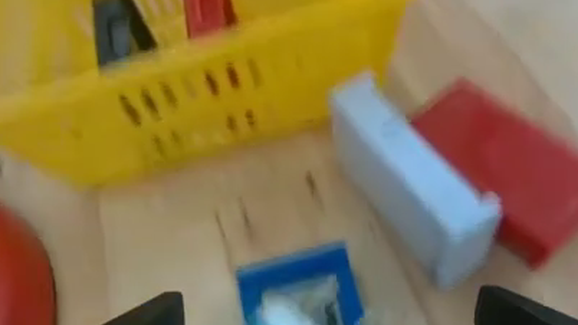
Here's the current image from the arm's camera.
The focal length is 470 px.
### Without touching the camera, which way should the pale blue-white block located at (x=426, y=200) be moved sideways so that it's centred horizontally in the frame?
left

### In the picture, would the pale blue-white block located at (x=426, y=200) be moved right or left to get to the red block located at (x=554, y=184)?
right

